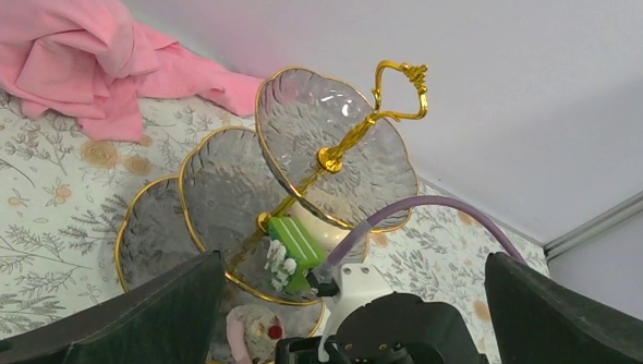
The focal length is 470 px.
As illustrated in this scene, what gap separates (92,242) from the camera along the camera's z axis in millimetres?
482

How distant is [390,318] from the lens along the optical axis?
0.26 metres

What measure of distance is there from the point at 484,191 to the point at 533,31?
0.35m

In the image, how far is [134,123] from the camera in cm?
57.4

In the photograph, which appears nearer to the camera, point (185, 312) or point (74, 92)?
point (185, 312)

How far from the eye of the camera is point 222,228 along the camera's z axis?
0.43 metres

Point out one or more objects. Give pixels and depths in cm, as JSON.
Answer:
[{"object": "green cake", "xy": [292, 247], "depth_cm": 41.5}]

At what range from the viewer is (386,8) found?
661mm

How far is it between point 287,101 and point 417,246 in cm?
46.3

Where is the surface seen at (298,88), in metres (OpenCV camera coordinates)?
(-0.018, -0.075, 0.386)

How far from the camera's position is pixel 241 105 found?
69.8 centimetres

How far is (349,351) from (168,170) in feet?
1.31

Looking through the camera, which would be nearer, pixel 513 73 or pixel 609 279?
pixel 513 73

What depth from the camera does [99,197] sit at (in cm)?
51.4

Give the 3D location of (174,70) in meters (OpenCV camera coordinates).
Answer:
(-0.194, -0.148, 0.651)

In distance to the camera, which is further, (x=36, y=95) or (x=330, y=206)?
(x=36, y=95)

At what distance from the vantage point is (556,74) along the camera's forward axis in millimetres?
714

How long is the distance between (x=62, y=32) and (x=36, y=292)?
24.3 centimetres
